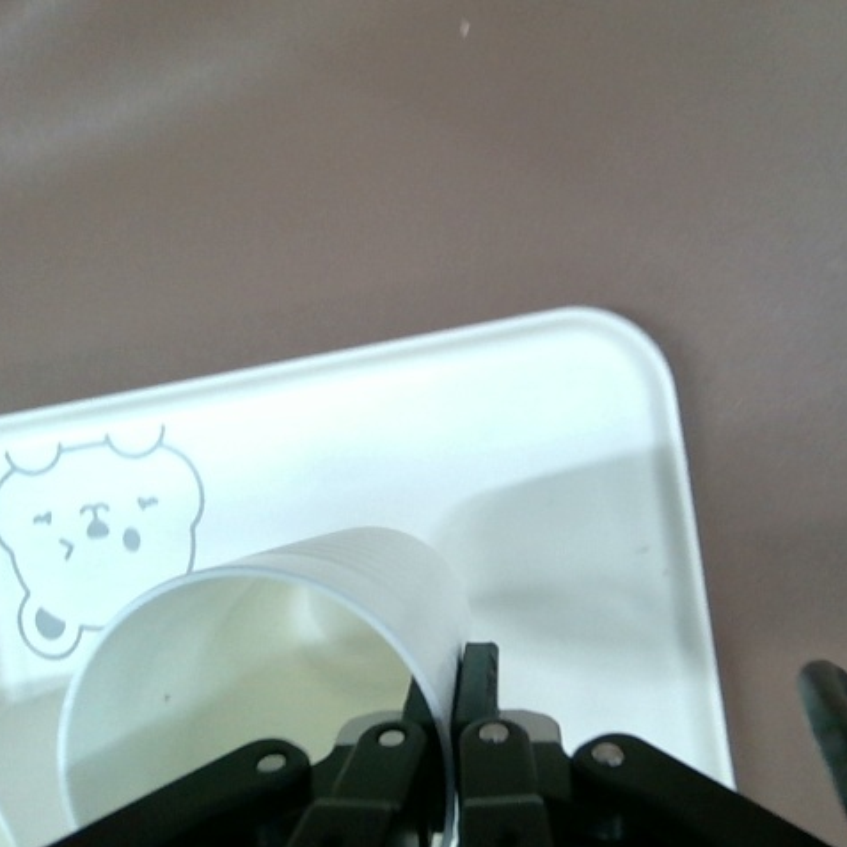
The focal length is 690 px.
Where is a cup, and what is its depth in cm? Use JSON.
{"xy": [295, 640], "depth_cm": 19.4}
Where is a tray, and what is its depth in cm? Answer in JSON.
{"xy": [512, 443], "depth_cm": 24.5}
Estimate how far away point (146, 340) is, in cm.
27.8
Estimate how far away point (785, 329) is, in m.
0.23
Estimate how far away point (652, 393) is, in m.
0.23
